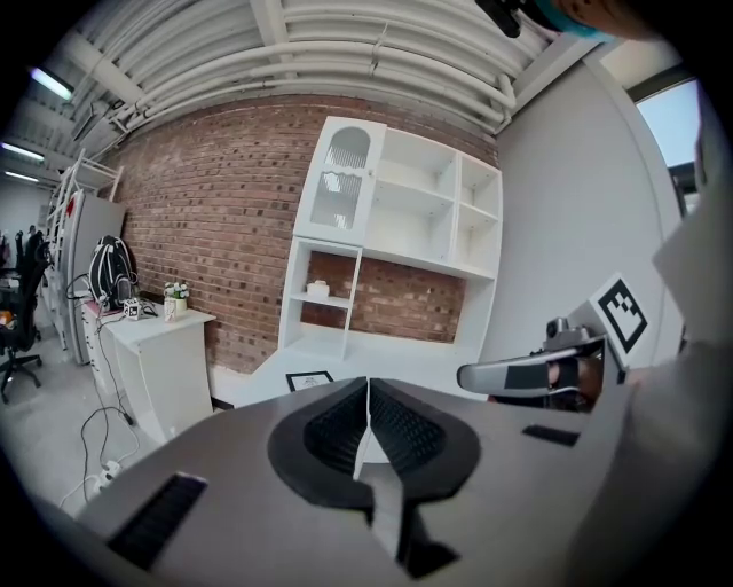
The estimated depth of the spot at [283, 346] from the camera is 28 inches.
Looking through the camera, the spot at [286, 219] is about 38 inches away.
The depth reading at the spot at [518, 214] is 35 inches.
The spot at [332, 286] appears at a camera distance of 40 inches.
